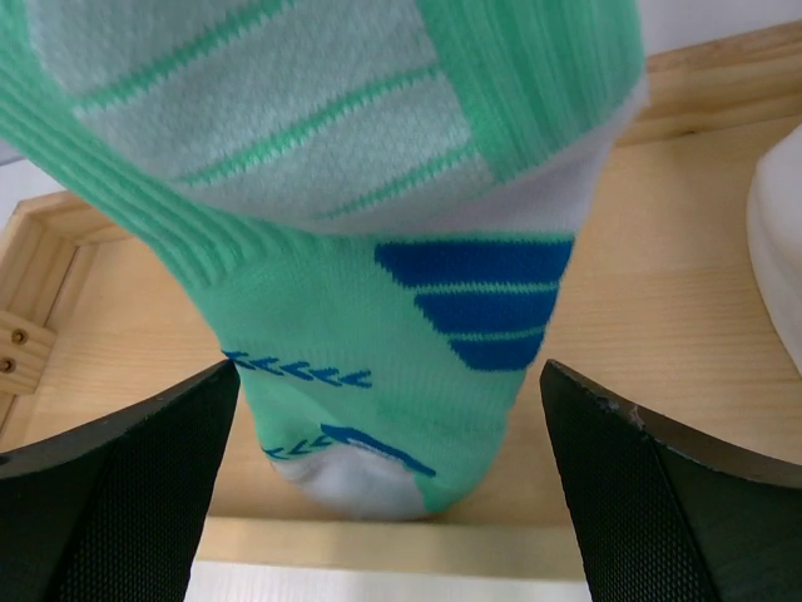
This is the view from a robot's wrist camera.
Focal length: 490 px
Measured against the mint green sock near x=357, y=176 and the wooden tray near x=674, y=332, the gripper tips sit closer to the mint green sock.
